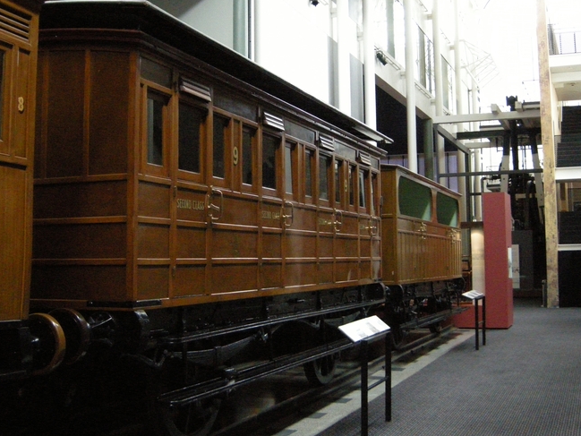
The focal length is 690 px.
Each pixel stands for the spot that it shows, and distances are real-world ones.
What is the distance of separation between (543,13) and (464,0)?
11229 mm

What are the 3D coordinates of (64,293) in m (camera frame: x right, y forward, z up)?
(-1.75, 5.42, -0.58)

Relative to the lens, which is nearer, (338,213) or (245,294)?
(245,294)

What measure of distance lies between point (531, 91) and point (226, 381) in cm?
3923

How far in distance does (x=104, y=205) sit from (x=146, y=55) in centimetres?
123

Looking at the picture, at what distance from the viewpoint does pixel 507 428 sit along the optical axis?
673cm

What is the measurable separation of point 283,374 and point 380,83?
40.9 feet

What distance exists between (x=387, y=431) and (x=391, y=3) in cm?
1768

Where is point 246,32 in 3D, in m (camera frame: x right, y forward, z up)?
(-0.74, 11.63, 3.13)

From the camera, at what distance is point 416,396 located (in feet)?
27.6

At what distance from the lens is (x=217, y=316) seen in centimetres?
631

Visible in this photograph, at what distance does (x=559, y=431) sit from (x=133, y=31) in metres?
5.26

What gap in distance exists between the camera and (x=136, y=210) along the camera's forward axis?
5217 millimetres

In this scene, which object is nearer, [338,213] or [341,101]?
[338,213]

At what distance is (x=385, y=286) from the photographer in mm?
10805

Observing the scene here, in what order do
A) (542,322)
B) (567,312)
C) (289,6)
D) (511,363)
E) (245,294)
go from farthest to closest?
(567,312), (542,322), (289,6), (511,363), (245,294)

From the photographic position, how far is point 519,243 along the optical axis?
2611 cm

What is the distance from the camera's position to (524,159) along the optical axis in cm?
2893

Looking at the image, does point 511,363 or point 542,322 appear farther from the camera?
point 542,322

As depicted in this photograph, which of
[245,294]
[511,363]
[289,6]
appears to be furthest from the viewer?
[289,6]

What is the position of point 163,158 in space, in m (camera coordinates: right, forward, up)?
(-1.03, 5.61, 0.48)

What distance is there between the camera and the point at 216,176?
6.30 metres

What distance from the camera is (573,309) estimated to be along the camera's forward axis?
72.0 ft
